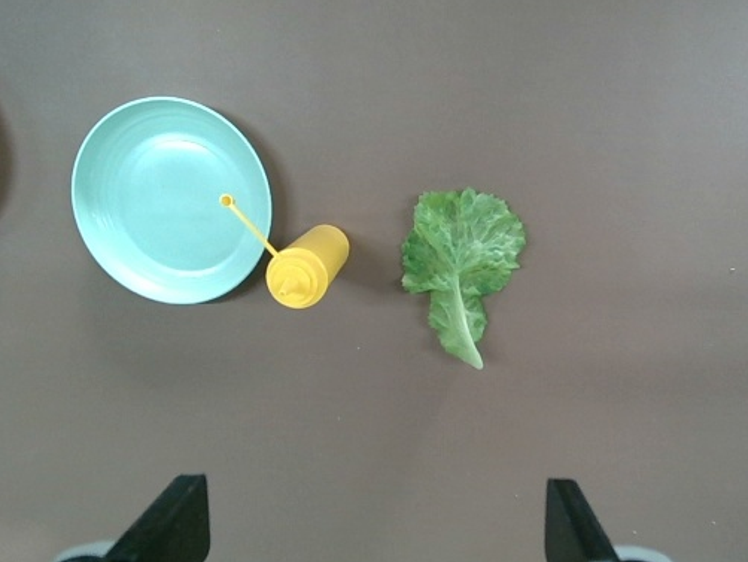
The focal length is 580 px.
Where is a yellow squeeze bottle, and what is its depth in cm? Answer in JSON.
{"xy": [306, 266], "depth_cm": 43.0}
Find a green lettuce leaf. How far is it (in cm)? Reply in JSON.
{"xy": [459, 257], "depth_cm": 55.2}
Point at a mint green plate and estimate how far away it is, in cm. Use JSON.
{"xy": [173, 201], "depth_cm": 57.1}
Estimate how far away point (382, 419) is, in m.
0.617
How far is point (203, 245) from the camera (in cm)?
57.8
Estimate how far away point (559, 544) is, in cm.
13.3
